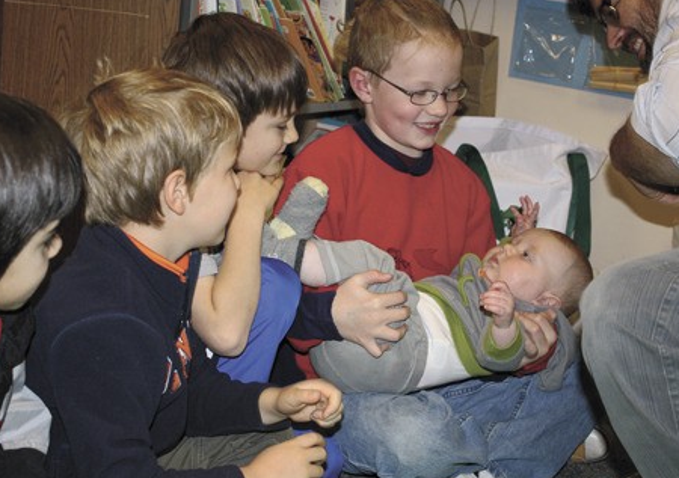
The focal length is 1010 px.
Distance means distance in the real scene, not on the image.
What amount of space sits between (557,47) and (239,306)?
2.11 meters

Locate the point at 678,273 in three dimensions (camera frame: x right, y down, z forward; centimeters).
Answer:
(49, 5, 149)

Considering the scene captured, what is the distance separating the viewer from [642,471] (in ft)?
4.96

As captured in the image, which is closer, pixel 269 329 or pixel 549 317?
pixel 269 329

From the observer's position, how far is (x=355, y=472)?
201cm

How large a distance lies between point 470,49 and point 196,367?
1840mm

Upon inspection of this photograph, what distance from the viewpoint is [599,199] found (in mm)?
3393

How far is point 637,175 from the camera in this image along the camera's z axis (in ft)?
6.41

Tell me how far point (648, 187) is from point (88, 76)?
1.53 meters

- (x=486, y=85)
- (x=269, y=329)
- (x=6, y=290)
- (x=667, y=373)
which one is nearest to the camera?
(x=6, y=290)

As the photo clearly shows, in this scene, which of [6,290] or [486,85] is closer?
[6,290]

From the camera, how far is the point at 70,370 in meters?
1.32

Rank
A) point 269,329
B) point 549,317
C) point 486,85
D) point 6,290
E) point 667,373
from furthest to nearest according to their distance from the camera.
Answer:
point 486,85, point 549,317, point 269,329, point 667,373, point 6,290

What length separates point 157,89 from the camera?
151 cm

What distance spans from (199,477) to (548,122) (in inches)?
92.1

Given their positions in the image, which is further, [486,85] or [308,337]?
[486,85]

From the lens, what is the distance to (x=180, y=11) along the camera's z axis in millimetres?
2517

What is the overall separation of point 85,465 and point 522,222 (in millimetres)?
1521

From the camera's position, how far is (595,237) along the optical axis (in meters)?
3.44

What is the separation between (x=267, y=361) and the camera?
5.84 feet

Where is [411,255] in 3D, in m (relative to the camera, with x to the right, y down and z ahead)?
(0.15, 0.04, 2.19)

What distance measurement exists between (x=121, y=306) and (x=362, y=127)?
102cm

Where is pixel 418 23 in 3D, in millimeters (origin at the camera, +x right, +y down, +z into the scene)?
(174, -474, 2210)
